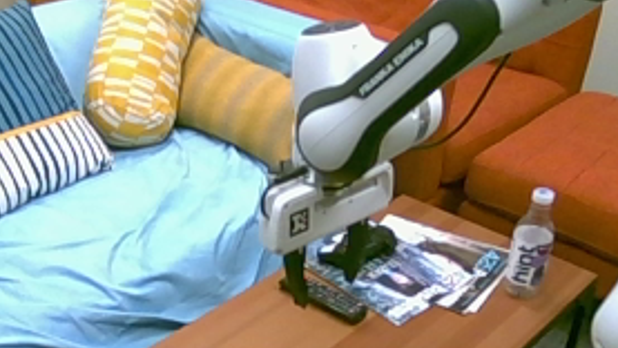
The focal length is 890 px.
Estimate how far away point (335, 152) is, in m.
0.884
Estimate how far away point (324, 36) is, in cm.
95.3
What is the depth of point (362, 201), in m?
1.113
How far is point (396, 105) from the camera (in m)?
0.832
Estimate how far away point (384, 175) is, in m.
1.117
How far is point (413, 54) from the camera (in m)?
0.803
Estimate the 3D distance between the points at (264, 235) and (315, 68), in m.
0.203
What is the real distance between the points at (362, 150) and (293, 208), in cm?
17.8
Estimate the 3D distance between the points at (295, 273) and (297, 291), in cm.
3.0
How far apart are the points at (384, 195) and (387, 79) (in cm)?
32.1
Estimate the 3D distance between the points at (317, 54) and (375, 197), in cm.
23.1
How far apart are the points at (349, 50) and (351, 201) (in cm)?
20.8
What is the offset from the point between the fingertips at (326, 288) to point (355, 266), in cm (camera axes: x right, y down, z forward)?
3.8, -2.9, 0.3
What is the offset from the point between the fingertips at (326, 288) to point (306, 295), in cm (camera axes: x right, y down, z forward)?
-2.9, 0.9, -3.8
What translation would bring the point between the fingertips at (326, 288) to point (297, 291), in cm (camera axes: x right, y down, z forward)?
-4.0, 0.3, -3.6
